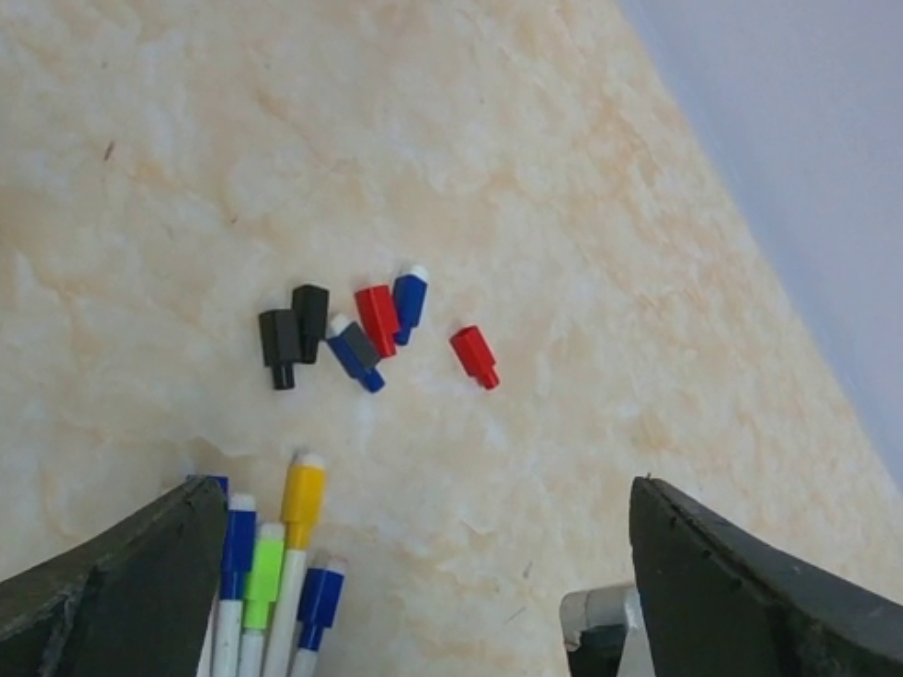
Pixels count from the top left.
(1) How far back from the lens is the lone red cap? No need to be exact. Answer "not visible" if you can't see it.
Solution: 41 centimetres
